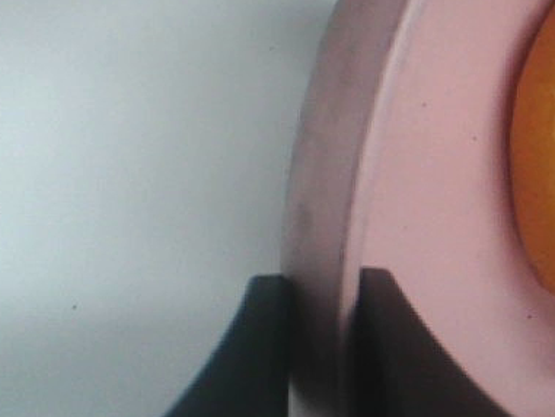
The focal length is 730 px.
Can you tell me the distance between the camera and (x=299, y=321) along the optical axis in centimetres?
11.1

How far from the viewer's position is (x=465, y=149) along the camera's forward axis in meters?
0.159

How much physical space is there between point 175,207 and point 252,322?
15.7 cm

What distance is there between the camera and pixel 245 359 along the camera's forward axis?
0.090 metres

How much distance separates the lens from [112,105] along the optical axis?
232 mm

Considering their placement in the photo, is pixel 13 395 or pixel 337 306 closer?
pixel 337 306

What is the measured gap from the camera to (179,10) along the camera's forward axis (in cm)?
24.3

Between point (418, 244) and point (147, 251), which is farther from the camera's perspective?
point (147, 251)

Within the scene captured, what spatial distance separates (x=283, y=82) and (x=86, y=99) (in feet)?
0.262

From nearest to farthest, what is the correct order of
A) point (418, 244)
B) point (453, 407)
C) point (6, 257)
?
point (453, 407), point (418, 244), point (6, 257)

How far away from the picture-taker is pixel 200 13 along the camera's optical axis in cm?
24.8

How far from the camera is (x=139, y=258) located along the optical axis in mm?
247

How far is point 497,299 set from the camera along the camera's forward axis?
0.575 ft

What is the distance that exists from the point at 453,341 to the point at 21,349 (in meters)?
0.131

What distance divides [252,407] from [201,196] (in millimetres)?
182

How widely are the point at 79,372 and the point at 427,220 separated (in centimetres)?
13.6

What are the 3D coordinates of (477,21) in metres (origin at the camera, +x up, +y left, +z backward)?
(0.040, -0.042, -0.150)

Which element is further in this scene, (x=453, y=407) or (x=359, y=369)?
(x=359, y=369)

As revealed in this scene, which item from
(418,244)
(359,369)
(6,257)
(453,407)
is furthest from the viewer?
(6,257)

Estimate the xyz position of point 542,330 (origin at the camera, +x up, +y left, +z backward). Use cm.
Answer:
(-3.0, -6.6, -18.5)

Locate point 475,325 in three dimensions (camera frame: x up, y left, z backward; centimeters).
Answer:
(-2.7, -4.6, -17.2)

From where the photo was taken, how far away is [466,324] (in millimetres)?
170

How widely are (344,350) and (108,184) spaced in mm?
149
